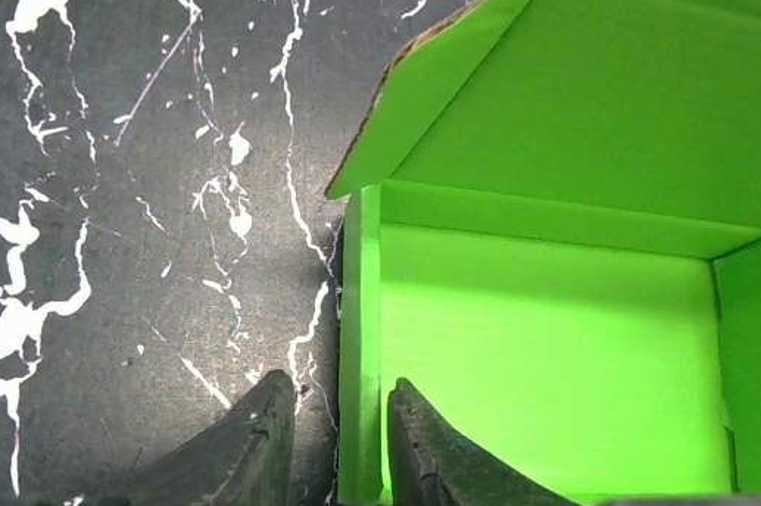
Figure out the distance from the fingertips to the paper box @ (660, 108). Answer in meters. About 0.090 meters straight-line.
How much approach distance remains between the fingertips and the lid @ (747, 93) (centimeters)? That'd be 2.6 centimeters.
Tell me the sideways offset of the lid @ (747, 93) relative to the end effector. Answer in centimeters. It comes to 7.7 centimeters right.
